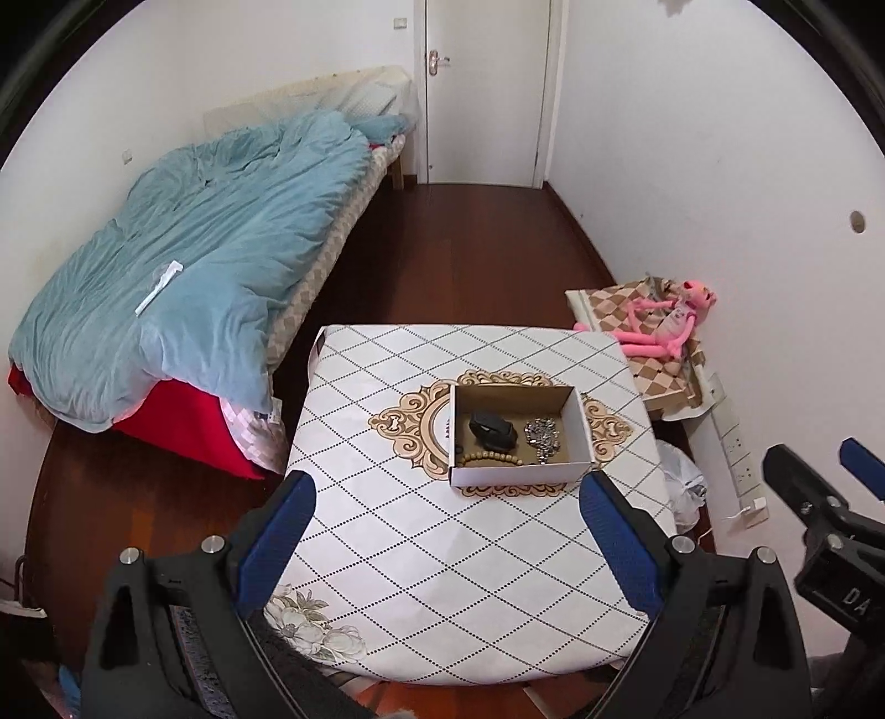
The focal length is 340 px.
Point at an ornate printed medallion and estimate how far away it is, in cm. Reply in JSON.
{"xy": [416, 425], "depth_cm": 49.8}
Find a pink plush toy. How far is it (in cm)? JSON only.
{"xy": [690, 308], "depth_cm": 77.9}
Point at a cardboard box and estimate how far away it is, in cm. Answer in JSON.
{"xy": [518, 402], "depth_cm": 48.3}
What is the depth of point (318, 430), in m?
0.488
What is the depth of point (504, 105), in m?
1.725
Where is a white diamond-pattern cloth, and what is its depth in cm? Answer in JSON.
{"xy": [435, 585], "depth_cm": 35.6}
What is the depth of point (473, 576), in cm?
36.4
